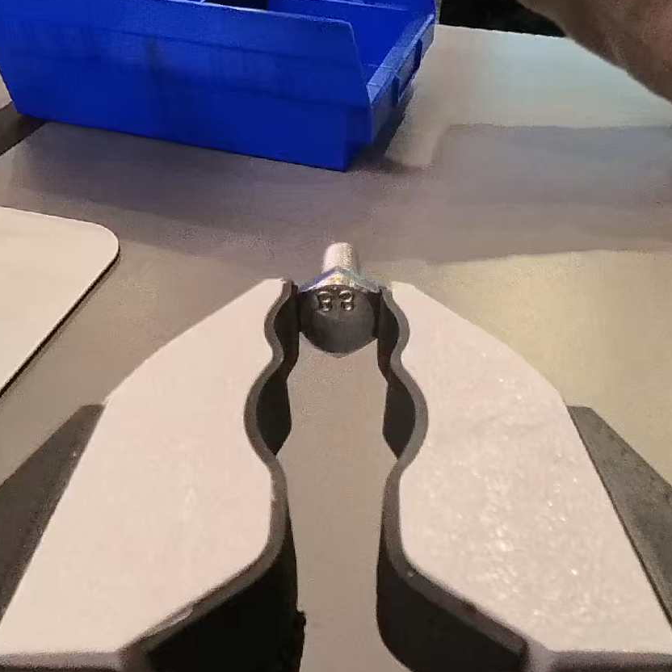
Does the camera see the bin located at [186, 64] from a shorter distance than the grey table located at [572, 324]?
no
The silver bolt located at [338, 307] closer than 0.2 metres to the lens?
yes
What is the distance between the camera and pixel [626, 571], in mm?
69 millimetres
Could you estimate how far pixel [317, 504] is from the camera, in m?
0.259 metres
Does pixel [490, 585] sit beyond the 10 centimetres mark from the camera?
no
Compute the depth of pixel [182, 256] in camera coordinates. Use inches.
14.9 inches
